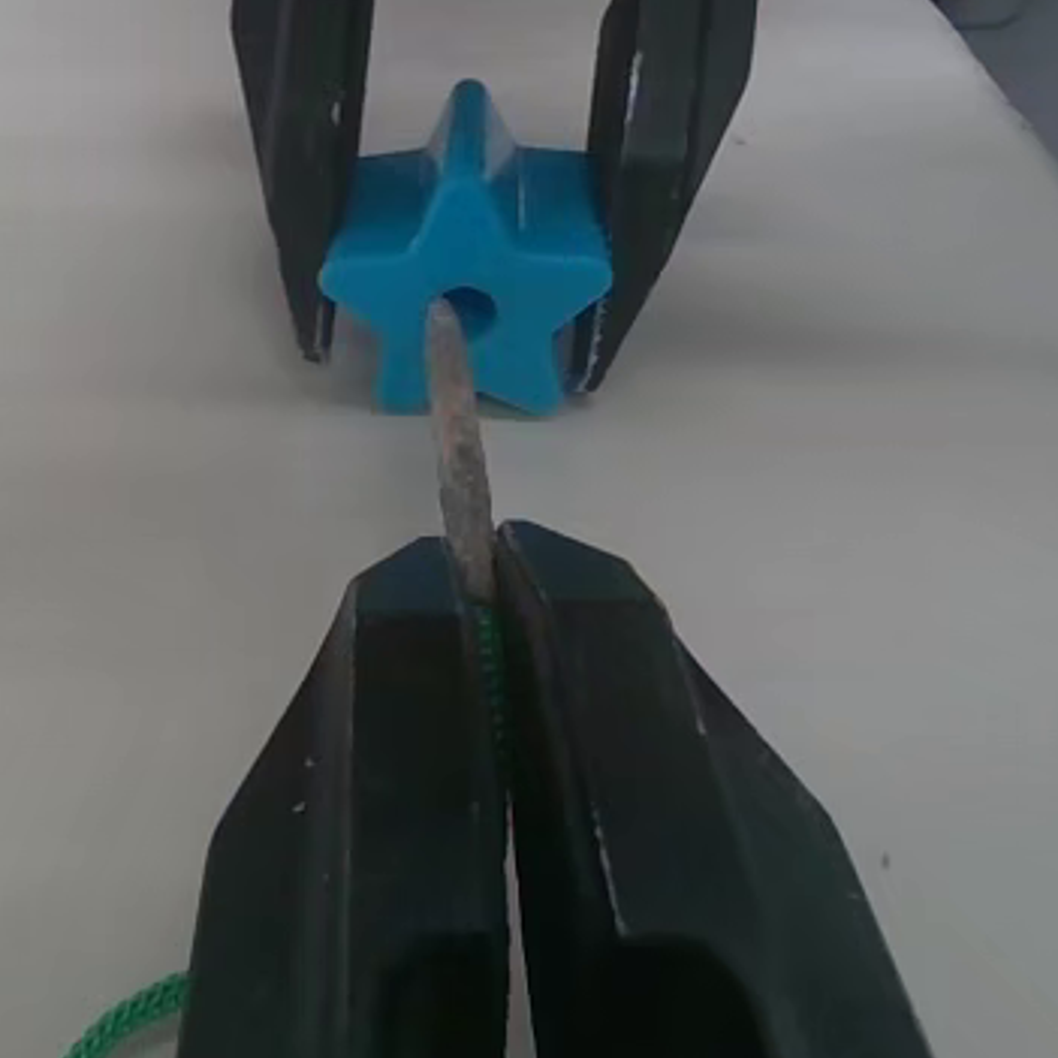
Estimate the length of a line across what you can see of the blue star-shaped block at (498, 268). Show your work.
Actual size: about 3.2 cm
Edges: (348, 217), (599, 303)
Size in the image = sqrt((599 - 348)^2 + (303 - 217)^2) = 265 px
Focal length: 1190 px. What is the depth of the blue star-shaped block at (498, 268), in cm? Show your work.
Distance = focal length * actual size / size in the image = 1190 * 3.2 / 265 = 14.4 cm
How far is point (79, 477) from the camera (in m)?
0.140
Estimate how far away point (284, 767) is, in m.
0.071
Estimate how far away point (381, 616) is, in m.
0.079
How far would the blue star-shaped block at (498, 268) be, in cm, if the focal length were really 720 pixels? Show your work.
Distance = focal length * actual size / size in the image = 720 * 3.2 / 265 = 8.7 cm
